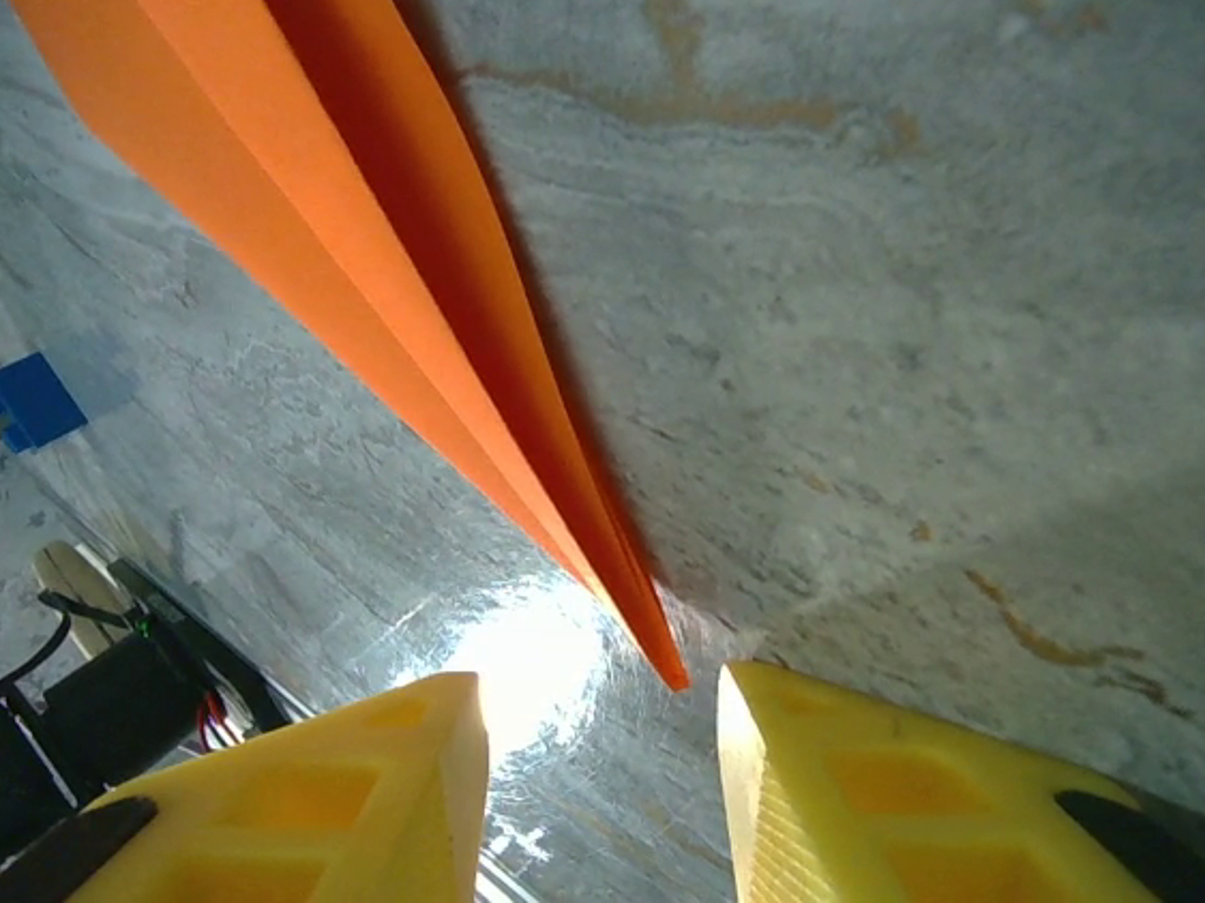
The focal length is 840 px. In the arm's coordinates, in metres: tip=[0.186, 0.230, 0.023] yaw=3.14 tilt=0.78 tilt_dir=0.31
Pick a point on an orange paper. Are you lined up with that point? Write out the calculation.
Orange paper: pixel (211, 13)
Where the gripper would land, going straight down: (658, 654)
Gap right in the picture: about -0.065 m
Gap up in the picture: about 0.062 m
Picture right, in the arm's axes = (cos(yaw), sin(yaw)) = (cos(3.14), sin(3.14)) = (-1.000, 0.002)
Picture up, in the arm's axes = (-sin(yaw), cos(yaw)) = (-0.002, -1.000)
Move = gap right * picture right + gap up * picture up = -0.065 * (-1.000, 0.002) + 0.062 * (-0.002, -1.000) = (0.065, -0.062) m
Target = tip + move = (0.186, 0.230) + (0.065, -0.062) = (0.251, 0.168) m
Distance to move = sqrt(0.065^2 + (-0.062)^2) = 0.090 m
Lined up (within 0.02 m)? 0.090 >= 0.02, so no
